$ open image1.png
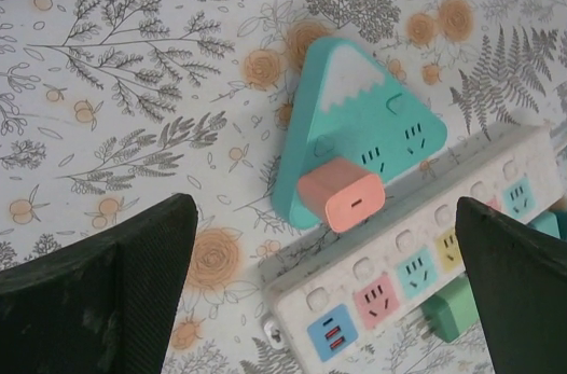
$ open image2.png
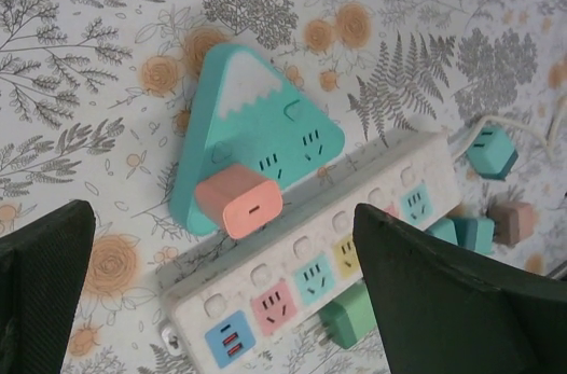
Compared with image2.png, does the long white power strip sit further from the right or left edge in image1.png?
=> left
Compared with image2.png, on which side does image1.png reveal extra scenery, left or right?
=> left
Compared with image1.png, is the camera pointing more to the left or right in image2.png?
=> right
